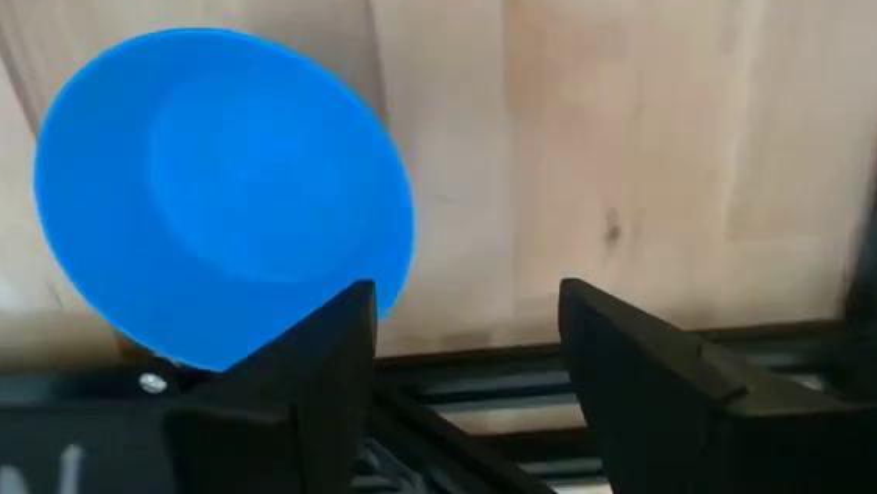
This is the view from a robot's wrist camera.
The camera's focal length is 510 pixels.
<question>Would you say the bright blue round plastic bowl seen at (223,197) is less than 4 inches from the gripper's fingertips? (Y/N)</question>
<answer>N.</answer>
